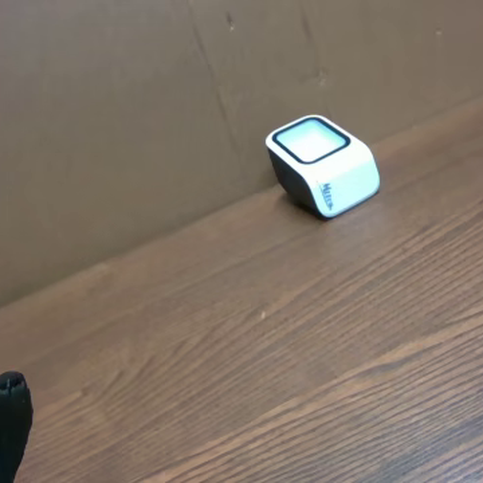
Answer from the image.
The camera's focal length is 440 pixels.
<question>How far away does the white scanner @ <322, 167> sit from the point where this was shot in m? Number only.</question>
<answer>0.493</answer>
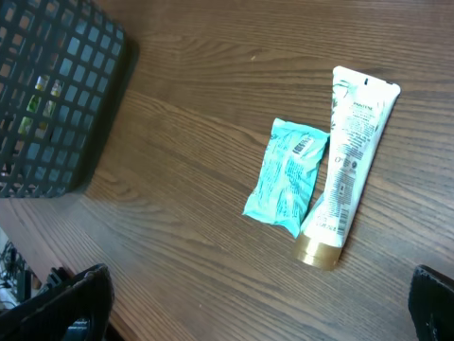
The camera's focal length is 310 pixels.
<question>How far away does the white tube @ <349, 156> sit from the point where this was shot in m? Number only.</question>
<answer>0.308</answer>
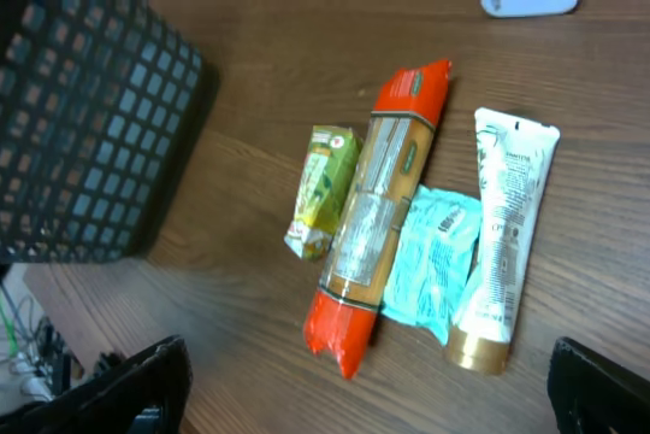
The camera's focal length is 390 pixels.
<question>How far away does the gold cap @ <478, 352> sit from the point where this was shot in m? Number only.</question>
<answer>0.289</answer>
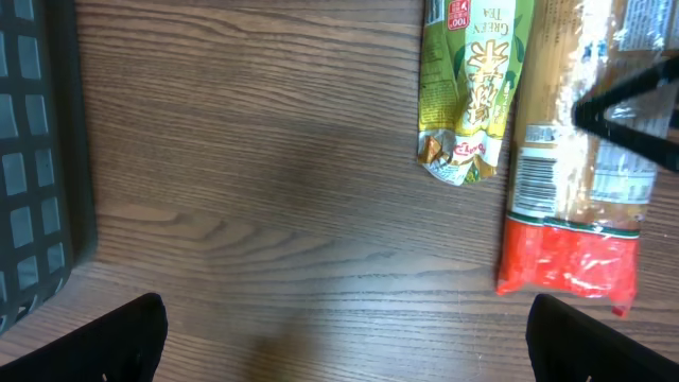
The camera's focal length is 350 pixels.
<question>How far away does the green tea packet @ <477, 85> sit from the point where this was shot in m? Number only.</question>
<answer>0.193</answer>
